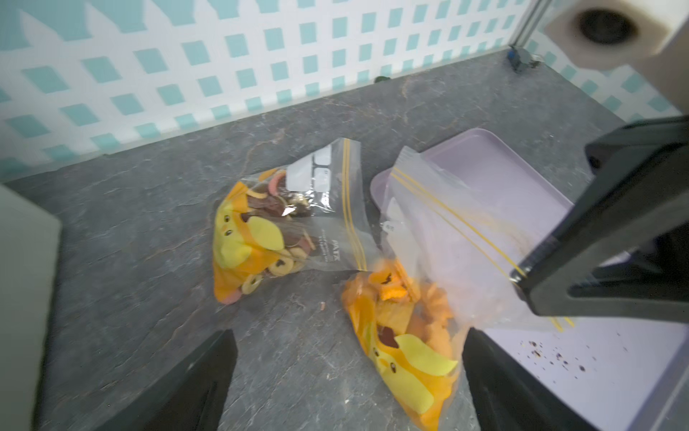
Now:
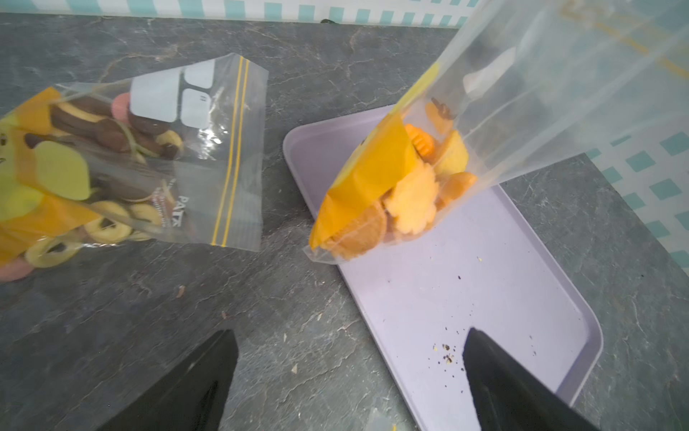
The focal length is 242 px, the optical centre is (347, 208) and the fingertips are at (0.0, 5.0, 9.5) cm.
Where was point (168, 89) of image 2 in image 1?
[306, 170]
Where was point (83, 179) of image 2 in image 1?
[279, 236]
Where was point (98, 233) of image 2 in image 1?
[275, 270]
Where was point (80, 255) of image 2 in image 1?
[261, 285]
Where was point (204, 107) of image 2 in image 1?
[327, 177]
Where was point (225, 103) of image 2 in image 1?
[339, 172]
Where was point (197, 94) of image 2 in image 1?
[322, 170]
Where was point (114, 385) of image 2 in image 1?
[297, 369]
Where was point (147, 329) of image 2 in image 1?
[308, 332]
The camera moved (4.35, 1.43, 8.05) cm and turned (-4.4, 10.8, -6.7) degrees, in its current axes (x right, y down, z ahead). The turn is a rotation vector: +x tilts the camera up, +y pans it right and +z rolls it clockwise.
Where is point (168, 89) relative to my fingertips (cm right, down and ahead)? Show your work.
Match in image 1: (306, 170)
Lens distortion: small
Corrected for the turn = (306, 170) rotated by (4.4, -10.8, 6.7) degrees = (262, 141)
Parallax in x = 262 − 168 = 94 px
Pixels from centre = 262 − 347 = -85 px
Depth = (focal length × move right − pixels from centre × move ahead) / parallax = (242 × 4.35 − (-85) × 8.05) / 94 = (1052.7 − (-684.25)) / 94 = 1736.95 / 94 = 18.5 cm
Right of the camera ≈ -13.8 cm
Down from the camera ≈ -8.5 cm
Offset = (right, down, depth) − fingertips = (-13.8, -8.5, 18.5) − (0.0, 5.0, 9.5) = (-13.8, -13.5, 9.0) cm
Between the fingers? no
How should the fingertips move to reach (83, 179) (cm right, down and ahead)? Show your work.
Match in image 1: (279, 236)
Lens distortion: small
Corrected for the turn = (279, 236) rotated by (4.4, -10.8, 6.7) degrees = (225, 207)
Parallax in x = 225 − 83 = 142 px
Pixels from centre = 225 − 347 = -122 px
Depth = (focal length × move right − pixels from centre × move ahead) / parallax = (242 × 4.35 − (-122) × 8.05) / 142 = (1052.7 − (-982.1)) / 142 = 2034.8 / 142 = 14.3 cm
Right of the camera ≈ -15.7 cm
Down from the camera ≈ -1.6 cm
Offset = (right, down, depth) − fingertips = (-15.7, -1.6, 14.3) − (0.0, 5.0, 9.5) = (-15.7, -6.6, 4.8) cm
Between the fingers? no
